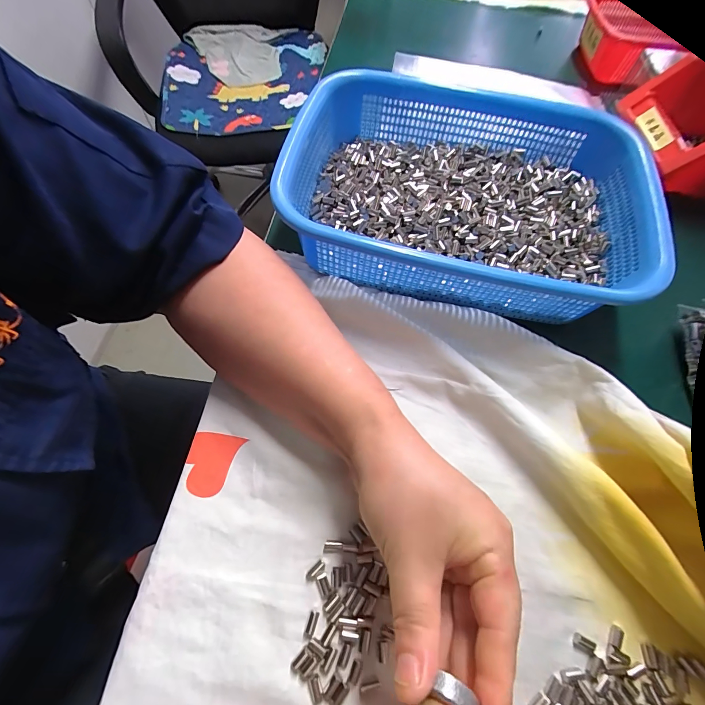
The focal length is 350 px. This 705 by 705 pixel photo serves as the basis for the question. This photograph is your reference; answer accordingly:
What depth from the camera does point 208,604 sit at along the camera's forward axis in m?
0.207

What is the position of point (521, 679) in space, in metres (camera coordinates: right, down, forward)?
(0.096, 0.186, 0.201)

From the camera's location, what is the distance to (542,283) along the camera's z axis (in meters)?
0.226

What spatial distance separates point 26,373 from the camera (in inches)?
6.60

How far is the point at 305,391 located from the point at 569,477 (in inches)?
6.96

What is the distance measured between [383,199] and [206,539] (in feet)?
0.957

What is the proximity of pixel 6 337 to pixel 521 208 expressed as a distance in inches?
14.16

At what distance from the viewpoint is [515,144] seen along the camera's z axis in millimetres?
343

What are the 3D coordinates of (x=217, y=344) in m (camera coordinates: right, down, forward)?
(-0.087, -0.005, 0.226)

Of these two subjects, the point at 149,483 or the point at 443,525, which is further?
the point at 149,483

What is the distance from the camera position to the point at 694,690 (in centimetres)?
19.9

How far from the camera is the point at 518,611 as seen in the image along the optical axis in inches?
5.90

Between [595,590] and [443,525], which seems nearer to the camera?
[443,525]

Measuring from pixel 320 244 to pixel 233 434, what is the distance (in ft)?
0.493

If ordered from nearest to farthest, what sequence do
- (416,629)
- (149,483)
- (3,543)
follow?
(416,629) → (3,543) → (149,483)

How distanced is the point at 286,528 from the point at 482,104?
1.299 ft

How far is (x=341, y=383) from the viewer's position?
20.0cm

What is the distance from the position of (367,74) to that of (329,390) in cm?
29.9

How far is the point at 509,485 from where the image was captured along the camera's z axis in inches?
9.60

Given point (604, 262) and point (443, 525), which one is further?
point (604, 262)

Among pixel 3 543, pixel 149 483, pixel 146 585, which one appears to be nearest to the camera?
pixel 3 543

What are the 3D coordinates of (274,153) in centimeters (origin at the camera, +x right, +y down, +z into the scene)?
(-20.1, -50.9, 90.2)

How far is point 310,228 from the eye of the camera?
230 millimetres
